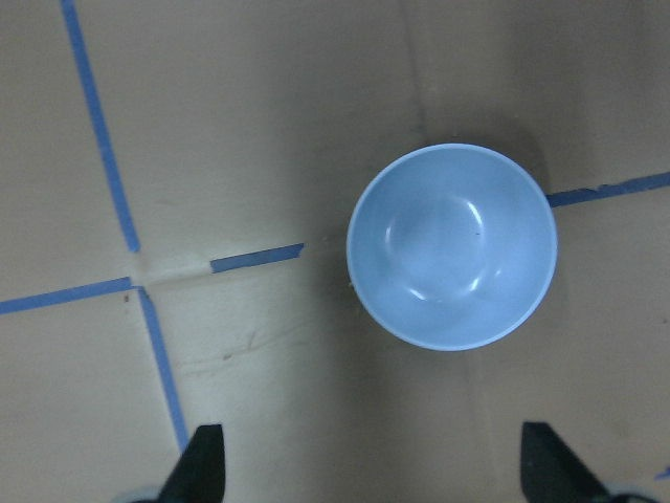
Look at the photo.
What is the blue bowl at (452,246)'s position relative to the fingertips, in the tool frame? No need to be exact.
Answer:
74 mm to the right; 41 mm up; 208 mm forward
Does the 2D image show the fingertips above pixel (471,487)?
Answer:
yes
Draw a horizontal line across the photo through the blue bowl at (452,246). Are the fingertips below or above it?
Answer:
below
